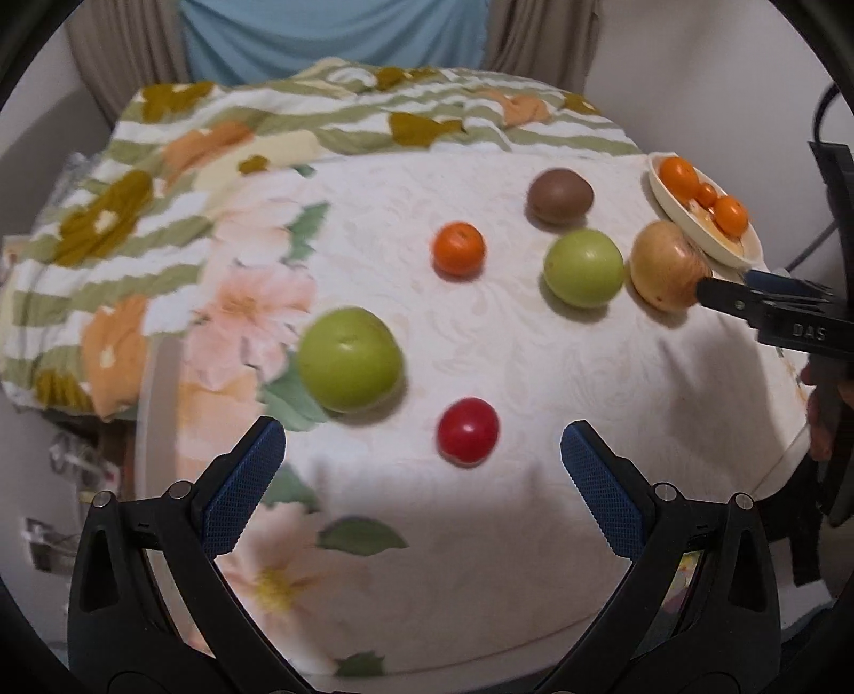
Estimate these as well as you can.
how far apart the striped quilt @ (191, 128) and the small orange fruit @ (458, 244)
Just about 32.8 inches.

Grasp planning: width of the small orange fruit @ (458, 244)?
I'd estimate 1.3 inches.

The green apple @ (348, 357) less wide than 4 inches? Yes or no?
Yes.

